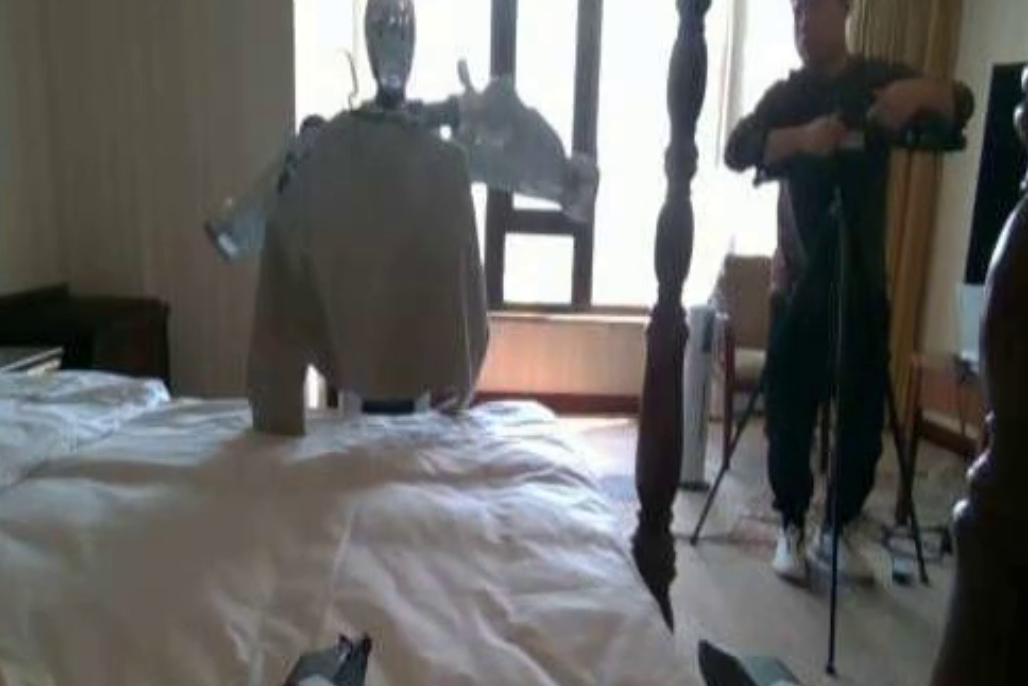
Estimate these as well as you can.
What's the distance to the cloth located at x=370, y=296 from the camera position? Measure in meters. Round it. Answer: 1.5
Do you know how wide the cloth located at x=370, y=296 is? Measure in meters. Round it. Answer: 0.5
